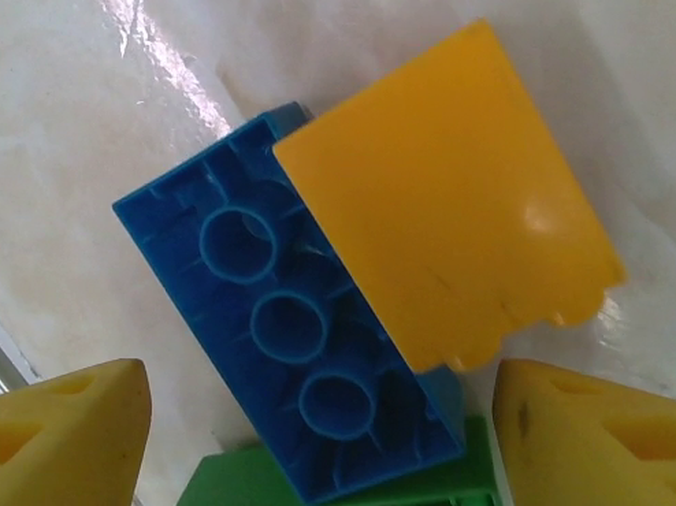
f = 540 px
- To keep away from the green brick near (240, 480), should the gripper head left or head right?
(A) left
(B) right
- (B) right
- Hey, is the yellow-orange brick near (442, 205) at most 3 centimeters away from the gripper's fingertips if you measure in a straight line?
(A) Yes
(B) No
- (B) No
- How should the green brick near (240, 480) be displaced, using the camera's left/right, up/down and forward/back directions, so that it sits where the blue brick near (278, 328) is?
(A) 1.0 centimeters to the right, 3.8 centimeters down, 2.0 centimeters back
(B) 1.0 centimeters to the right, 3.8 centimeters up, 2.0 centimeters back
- (B) 1.0 centimeters to the right, 3.8 centimeters up, 2.0 centimeters back
